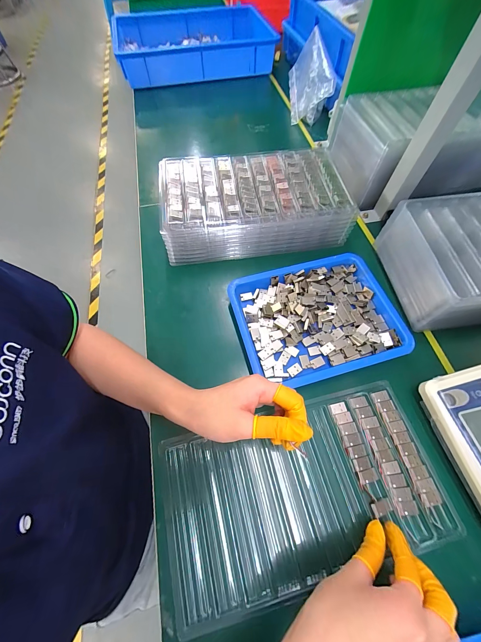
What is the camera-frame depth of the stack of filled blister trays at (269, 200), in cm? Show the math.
Edges: (160, 221), (357, 208)
True size across the line of sight ≈ 33.3 cm
Size in pixels = √((357 - 160)² + (221 - 208)²) = 197 px
Focal length ≈ 260 px
Depth = focal length × true size / size in pixels = 260 × 33.3 / 197 = 43.9 cm
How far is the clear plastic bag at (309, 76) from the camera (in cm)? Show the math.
Edges: (313, 29), (313, 124)
True size across the line of sight ≈ 21.9 cm
Size in pixels = 124 - 29 = 95 px
Depth = focal length × true size / size in pixels = 260 × 21.9 / 95 = 59.9 cm
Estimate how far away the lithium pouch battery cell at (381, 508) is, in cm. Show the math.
Edges: (372, 512), (391, 506)
True size across the line of sight ≈ 2.1 cm
Size in pixels = √((391 - 372)² + (512 - 506)²) = 20 px
Depth = focal length × true size / size in pixels = 260 × 2.1 / 20 = 27.3 cm
